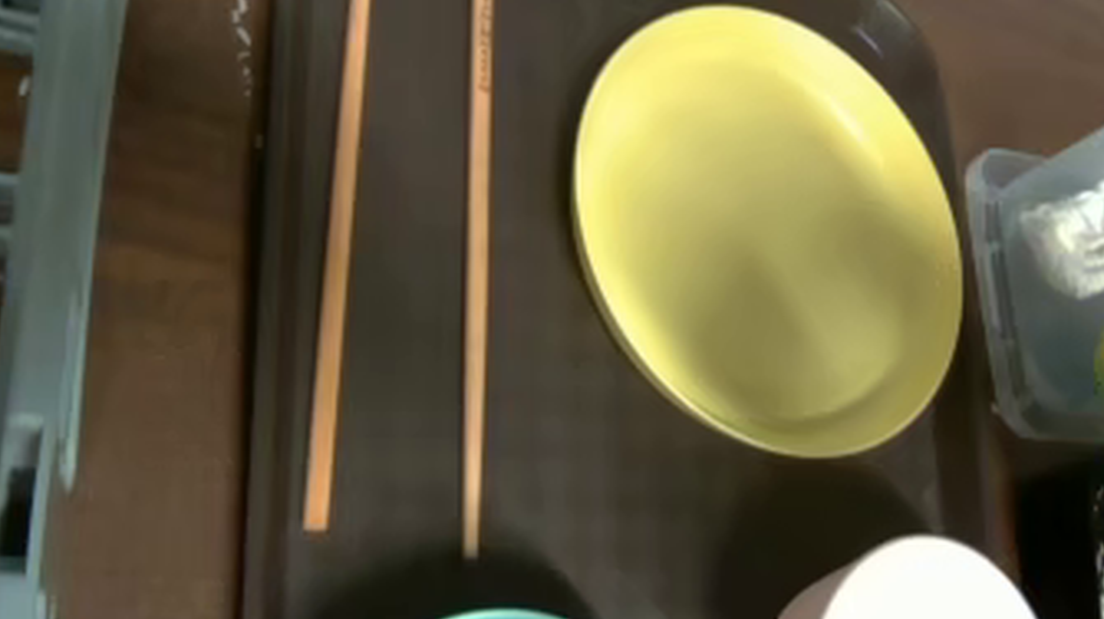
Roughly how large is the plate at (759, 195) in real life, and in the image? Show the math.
Physical span ≈ 18.6 cm
Edges: (659, 20), (873, 447)
Apparent span = √((873 - 659)² + (447 - 20)²) = 478 px
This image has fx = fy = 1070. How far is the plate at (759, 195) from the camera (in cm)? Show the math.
Distance from the camera = focal length × physical span / apparent span = 1070 × 18.6 / 478 = 41.6 cm
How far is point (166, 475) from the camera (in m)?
0.315
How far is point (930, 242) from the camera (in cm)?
46.1
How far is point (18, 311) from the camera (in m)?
0.218
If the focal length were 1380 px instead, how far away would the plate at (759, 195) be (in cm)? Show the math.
Distance from the camera = focal length × physical span / apparent span = 1380 × 18.6 / 478 = 53.7 cm
